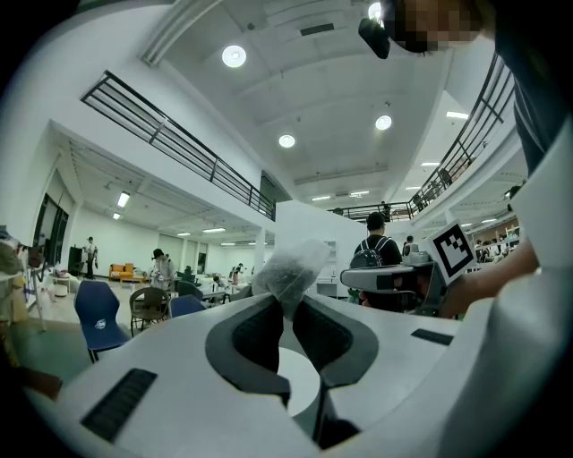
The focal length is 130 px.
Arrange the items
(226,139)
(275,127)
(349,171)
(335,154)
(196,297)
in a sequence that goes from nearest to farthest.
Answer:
(196,297) → (226,139) → (275,127) → (335,154) → (349,171)

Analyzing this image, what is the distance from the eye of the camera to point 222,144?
3.873 meters

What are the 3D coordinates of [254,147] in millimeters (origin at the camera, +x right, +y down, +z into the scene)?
(-1372, -3198, 5053)

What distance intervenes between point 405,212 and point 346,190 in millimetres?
4479

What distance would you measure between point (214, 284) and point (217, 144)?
4.134m

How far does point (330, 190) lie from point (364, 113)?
19.079ft

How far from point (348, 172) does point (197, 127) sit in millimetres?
7888

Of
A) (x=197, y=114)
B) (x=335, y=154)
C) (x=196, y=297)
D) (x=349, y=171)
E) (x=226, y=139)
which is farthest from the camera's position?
(x=349, y=171)

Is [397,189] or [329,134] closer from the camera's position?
[329,134]

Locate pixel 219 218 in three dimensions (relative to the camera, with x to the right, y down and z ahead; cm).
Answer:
(-257.0, -22.1, 478.2)

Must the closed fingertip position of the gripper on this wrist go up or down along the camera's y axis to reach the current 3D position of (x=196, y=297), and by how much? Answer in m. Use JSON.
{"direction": "down", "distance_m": 1.123}

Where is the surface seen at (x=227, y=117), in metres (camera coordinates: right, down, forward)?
(-2.002, -3.569, 3.592)

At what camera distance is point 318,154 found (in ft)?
21.039

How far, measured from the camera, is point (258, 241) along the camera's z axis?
499.5cm

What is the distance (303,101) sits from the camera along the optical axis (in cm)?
390.6

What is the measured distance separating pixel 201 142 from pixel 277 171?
437.1 centimetres

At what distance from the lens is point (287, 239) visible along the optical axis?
18.590 ft

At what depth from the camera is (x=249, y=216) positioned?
4503 mm

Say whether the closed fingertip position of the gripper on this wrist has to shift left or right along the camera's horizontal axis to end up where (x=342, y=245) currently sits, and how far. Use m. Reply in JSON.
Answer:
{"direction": "right", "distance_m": 1.990}

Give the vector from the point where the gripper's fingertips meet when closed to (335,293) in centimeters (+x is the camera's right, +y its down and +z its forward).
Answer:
(165.2, 239.1, 420.3)

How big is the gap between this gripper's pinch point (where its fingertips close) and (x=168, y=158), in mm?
3332

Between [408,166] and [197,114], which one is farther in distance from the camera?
[408,166]

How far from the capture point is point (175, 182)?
2181 millimetres

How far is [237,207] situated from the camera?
3.989 m

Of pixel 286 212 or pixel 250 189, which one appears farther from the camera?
pixel 286 212

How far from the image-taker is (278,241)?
5.803 meters

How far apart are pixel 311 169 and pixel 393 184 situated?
5.583m
